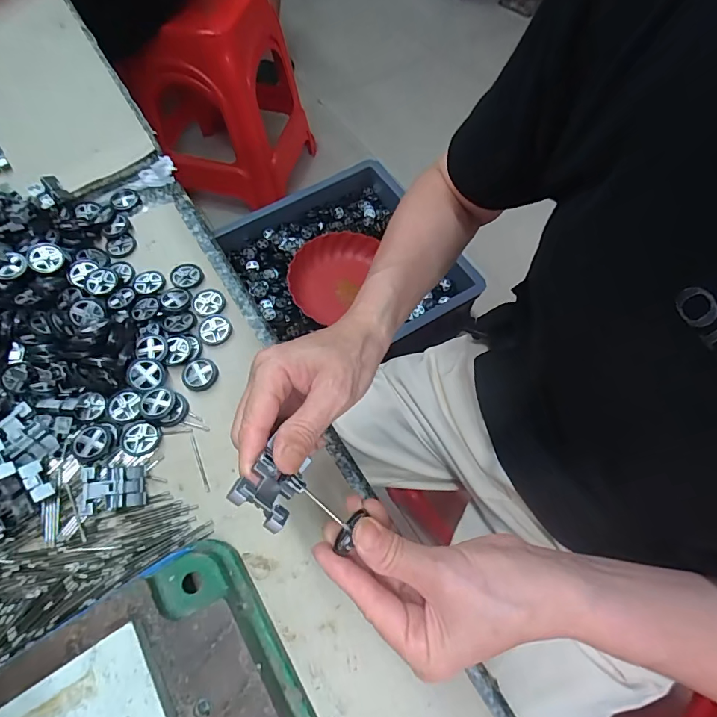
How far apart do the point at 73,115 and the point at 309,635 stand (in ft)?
2.50

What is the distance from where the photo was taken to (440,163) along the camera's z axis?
38.6 cm

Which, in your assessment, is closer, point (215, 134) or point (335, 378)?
point (335, 378)

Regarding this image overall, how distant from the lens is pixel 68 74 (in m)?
0.58

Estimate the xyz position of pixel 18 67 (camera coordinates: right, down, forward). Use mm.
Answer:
(-453, -387, 573)

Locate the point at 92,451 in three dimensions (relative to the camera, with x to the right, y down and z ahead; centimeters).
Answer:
(-19.2, 6.7, 31.1)

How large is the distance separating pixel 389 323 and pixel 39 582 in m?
0.29

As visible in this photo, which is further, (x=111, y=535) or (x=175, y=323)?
(x=175, y=323)

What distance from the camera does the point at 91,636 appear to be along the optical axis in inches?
9.43

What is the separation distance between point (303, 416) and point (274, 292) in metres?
0.68

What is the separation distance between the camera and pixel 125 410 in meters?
0.33

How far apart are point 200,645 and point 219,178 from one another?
1222 mm

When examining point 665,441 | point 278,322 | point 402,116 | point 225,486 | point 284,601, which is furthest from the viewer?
point 402,116

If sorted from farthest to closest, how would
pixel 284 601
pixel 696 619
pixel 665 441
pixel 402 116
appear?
pixel 402 116
pixel 665 441
pixel 284 601
pixel 696 619

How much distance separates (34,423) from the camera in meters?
0.31

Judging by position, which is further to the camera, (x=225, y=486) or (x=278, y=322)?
(x=278, y=322)

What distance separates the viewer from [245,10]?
3.127 ft

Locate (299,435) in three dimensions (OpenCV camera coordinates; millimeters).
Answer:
(-32, 43, 237)

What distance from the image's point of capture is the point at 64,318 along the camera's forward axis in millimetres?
347

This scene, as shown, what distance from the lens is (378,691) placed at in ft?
0.85

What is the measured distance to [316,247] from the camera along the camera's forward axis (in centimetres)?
90.6

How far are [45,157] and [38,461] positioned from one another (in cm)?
62.2

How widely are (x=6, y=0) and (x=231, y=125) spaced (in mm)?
579
